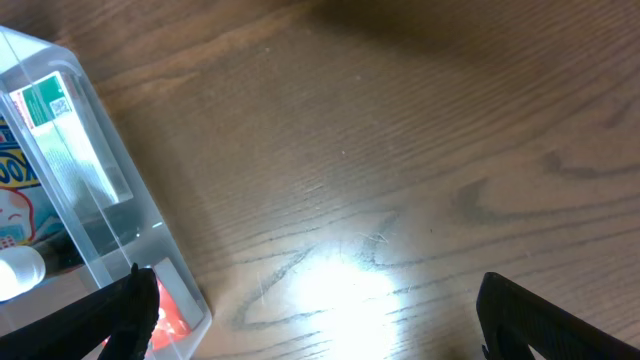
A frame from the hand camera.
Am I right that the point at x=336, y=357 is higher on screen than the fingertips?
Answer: No
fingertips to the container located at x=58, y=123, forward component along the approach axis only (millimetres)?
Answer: Around 190 mm
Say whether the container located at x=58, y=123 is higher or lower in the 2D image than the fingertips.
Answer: Higher
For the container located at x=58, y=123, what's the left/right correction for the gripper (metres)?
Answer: Left: 0.218 m
